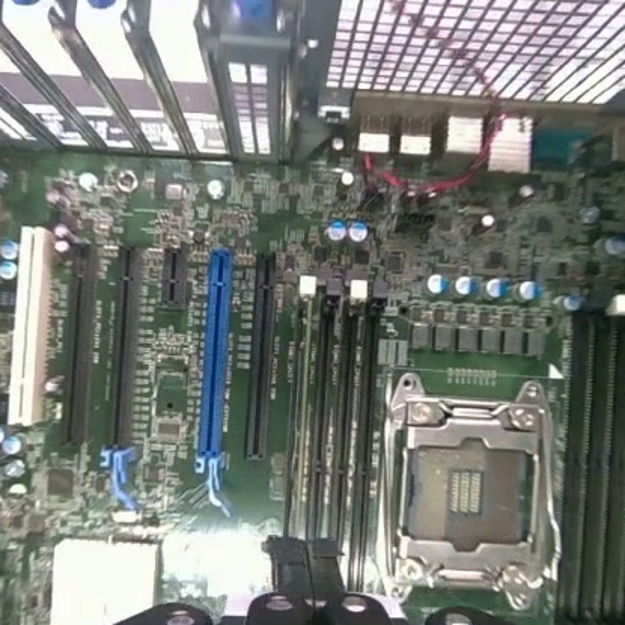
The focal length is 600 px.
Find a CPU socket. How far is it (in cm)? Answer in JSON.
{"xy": [475, 517], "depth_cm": 26.3}
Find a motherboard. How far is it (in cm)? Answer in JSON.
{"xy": [220, 359], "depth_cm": 26.0}
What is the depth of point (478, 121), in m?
0.242
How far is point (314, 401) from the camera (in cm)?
26.6
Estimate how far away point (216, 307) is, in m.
0.262
